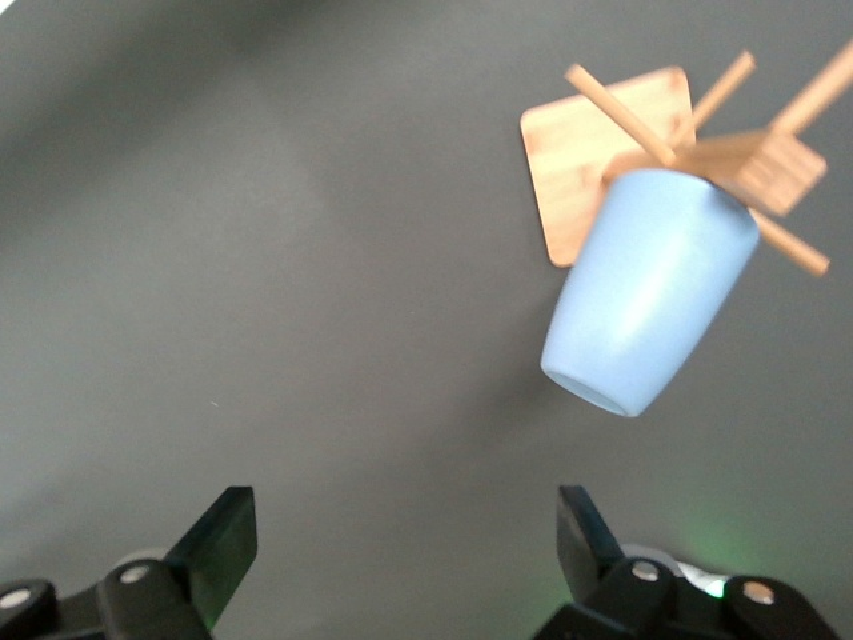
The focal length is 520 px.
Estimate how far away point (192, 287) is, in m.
0.623
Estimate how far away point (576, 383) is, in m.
0.241
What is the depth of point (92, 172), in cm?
60.3
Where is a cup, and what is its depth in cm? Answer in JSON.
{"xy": [668, 250], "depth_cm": 22.5}
